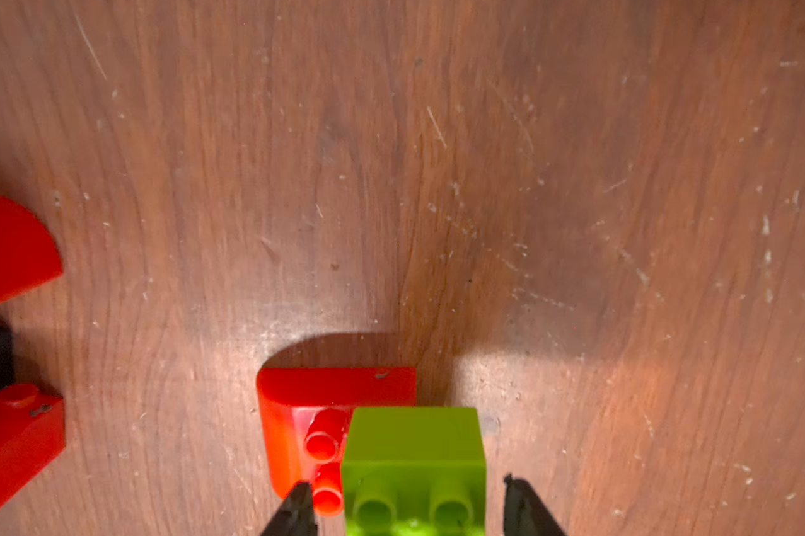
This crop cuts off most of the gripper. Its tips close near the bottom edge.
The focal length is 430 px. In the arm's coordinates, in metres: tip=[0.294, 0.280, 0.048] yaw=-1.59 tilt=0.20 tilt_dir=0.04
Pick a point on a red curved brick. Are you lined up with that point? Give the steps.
Red curved brick: pixel (302, 412)
Where the gripper would land: (417, 507)
Offset right in the image ≈ -0.031 m
Offset up in the image ≈ 0.008 m
Image right, in the arm's axes = (cos(yaw), sin(yaw)) = (cos(-1.59), sin(-1.59)) = (-0.019, -1.000)
Image up, in the arm's axes = (-sin(yaw), cos(yaw)) = (1.000, -0.019)
Move = offset right * image right + offset up * image up = -0.031 * (-0.019, -1.000) + 0.008 * (1.000, -0.019) = (0.009, 0.031) m
Target = tip + move = (0.294, 0.280) + (0.009, 0.031) = (0.303, 0.311) m
Length of the move = sqrt(0.009^2 + 0.031^2) = 0.032 m
Lined up (within 0.02 m)? 0.032 >= 0.02, so no
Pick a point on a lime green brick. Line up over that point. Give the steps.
Lime green brick: pixel (413, 484)
Where the gripper would land: (417, 507)
Offset right in the image ≈ -0.001 m
Offset up in the image ≈ 0.010 m
Image right, in the arm's axes = (cos(yaw), sin(yaw)) = (cos(-1.59), sin(-1.59)) = (-0.019, -1.000)
Image up, in the arm's axes = (-sin(yaw), cos(yaw)) = (1.000, -0.019)
Move = offset right * image right + offset up * image up = -0.001 * (-0.019, -1.000) + 0.010 * (1.000, -0.019) = (0.010, 0.001) m
Target = tip + move = (0.294, 0.280) + (0.010, 0.001) = (0.304, 0.281) m
Length of the move = sqrt(0.010^2 + 0.001^2) = 0.010 m
Lined up already (within 0.02 m)? 0.010 < 0.02, so yes
